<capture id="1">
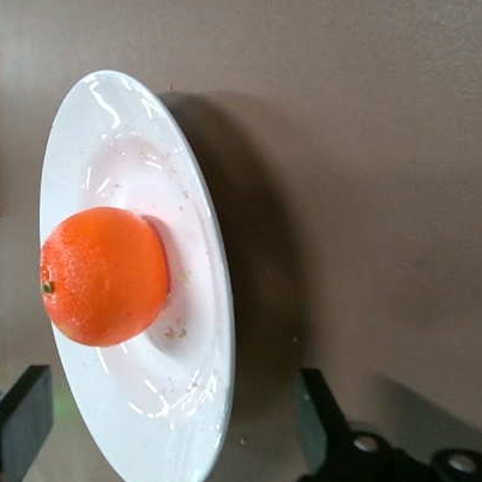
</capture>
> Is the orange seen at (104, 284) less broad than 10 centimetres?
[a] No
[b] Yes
b
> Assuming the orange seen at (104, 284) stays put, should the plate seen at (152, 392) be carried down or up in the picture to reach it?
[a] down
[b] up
b
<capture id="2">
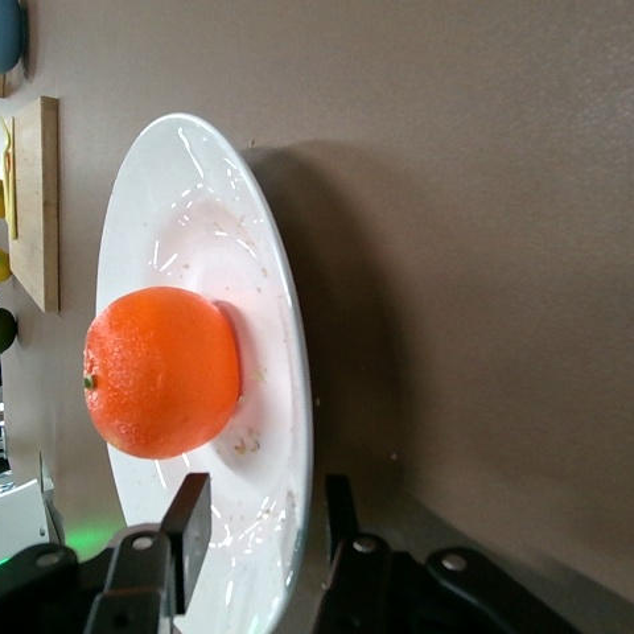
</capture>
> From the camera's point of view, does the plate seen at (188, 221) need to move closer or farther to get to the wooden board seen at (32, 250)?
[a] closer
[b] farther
b
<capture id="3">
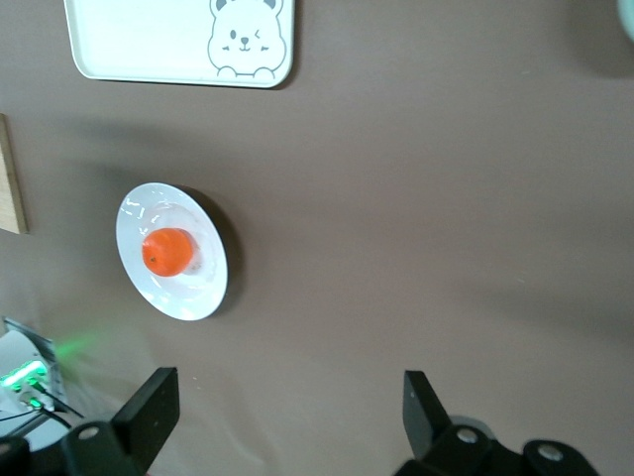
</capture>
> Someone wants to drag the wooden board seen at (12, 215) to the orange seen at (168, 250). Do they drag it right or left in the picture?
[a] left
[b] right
b
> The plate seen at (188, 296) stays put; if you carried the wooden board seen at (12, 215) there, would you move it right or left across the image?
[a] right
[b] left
a
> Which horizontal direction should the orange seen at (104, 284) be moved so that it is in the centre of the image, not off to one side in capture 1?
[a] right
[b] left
a
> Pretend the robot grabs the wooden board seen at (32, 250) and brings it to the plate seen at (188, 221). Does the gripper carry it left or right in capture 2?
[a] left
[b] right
b
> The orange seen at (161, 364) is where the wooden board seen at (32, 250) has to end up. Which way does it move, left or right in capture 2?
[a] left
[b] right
b
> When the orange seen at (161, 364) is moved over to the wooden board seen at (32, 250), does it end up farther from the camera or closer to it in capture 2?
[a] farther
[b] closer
a
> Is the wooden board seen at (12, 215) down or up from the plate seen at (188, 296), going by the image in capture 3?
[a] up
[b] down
a
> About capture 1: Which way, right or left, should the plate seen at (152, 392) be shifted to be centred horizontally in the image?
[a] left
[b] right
b
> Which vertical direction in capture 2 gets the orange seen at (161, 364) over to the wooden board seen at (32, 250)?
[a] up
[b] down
a
